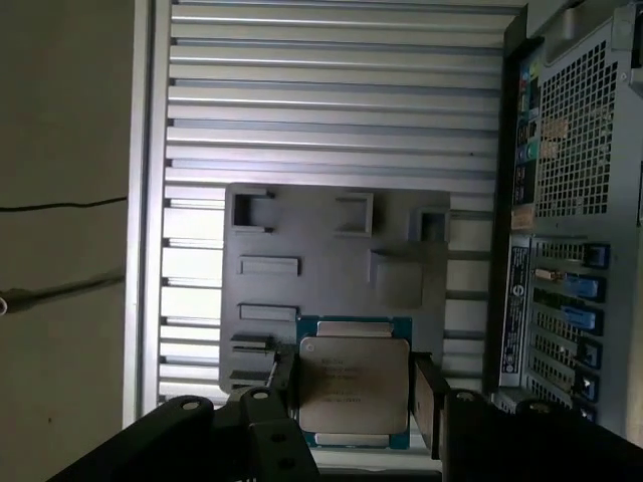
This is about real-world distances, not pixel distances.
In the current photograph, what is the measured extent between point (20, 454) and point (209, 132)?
149.2 cm

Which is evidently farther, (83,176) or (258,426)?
(83,176)

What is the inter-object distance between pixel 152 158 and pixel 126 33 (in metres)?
1.086

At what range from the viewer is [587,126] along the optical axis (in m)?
0.264

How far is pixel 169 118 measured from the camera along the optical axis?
39.1cm

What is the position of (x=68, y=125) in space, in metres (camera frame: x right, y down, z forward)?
(-0.788, -0.375, 1.220)

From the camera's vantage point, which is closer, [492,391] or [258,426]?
[258,426]

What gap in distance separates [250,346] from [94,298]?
1094 mm

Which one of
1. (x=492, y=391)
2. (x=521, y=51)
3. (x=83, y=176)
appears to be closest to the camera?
(x=521, y=51)

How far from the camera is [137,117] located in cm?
38.9

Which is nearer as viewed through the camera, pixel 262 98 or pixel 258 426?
pixel 258 426

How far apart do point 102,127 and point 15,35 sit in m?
0.390

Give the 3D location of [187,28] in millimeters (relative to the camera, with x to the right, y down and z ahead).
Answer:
(-133, -214, 388)

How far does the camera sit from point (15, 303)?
1.643 feet

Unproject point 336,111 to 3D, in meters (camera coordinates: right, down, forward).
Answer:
(0.013, -0.130, 0.386)

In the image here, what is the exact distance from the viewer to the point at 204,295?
396 mm

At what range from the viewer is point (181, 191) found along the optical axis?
393 mm

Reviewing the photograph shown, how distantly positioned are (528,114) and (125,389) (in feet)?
1.515

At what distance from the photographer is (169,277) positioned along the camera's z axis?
0.398 m

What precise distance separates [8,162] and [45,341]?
0.577 metres

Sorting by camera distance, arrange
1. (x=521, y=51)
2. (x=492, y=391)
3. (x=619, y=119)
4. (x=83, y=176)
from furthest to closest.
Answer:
(x=83, y=176), (x=492, y=391), (x=521, y=51), (x=619, y=119)

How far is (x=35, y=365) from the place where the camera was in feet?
4.143

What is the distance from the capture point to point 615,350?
0.738 feet
